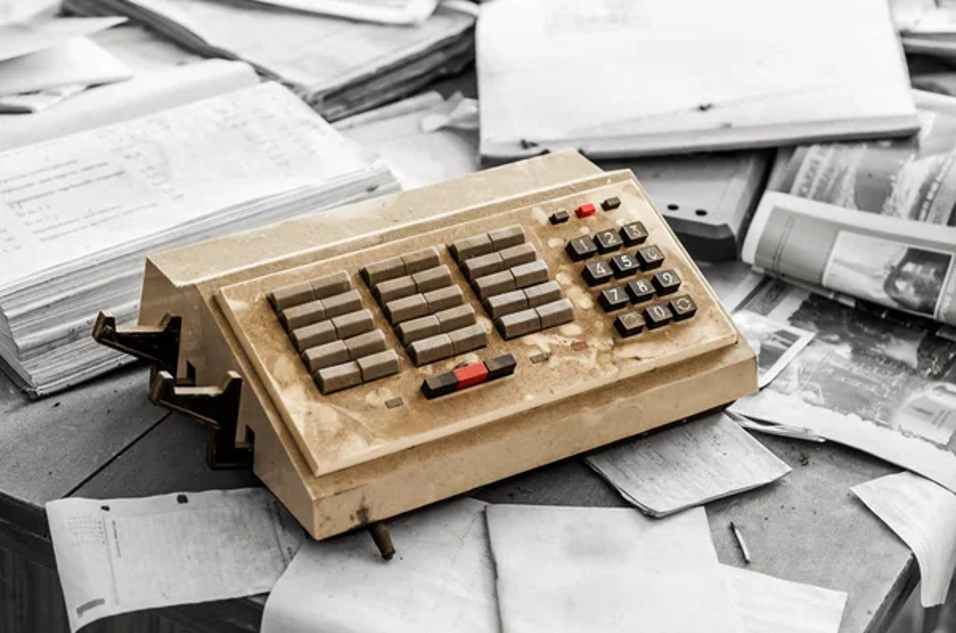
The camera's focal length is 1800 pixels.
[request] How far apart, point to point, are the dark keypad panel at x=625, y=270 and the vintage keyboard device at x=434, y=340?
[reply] Measured in 3D, the distance from the dark keypad panel at x=625, y=270 to the vintage keyboard device at x=434, y=340 is 12.3 cm.
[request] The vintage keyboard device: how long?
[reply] The longest side of the vintage keyboard device is approximately 33.4 cm.
